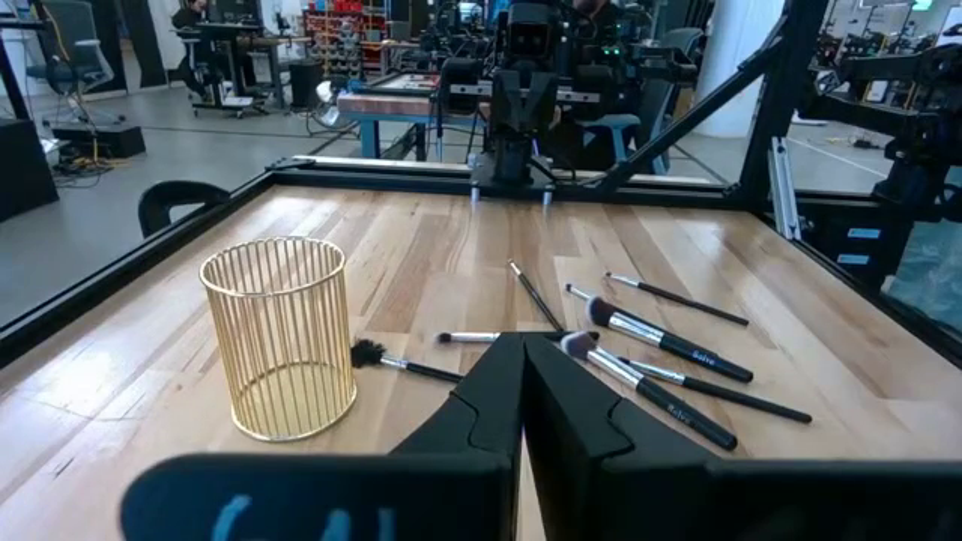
Which side edge of the image is the black handle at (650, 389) close to, right or left? -> right
Would cropping away the right half of the photo leave the black handle in it? -> no
